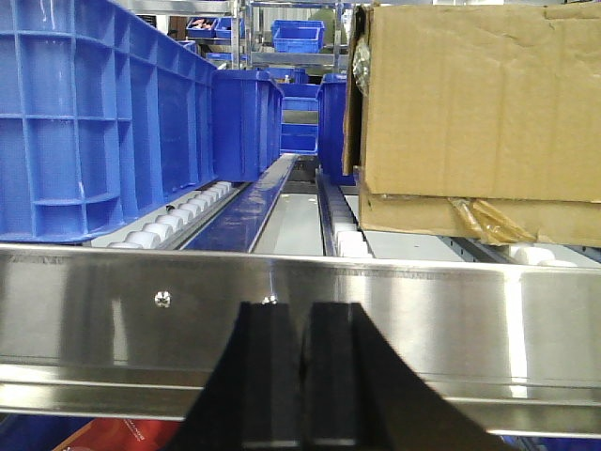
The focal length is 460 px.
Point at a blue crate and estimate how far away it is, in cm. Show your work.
Position in the image: (247, 98)
Edges: (247, 70), (247, 180)
Apparent size = 180 - 70 = 110 px
Physical size ≈ 17.0 cm
Depth = focal length * physical size / apparent size = 460 * 17.0 / 110 = 71.1 cm
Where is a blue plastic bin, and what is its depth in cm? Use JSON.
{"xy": [332, 91], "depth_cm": 71.3}
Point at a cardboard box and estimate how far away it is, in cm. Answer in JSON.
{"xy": [481, 105], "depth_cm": 37.9}
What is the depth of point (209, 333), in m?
0.24
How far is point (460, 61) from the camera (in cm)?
37.7
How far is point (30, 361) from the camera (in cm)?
24.3
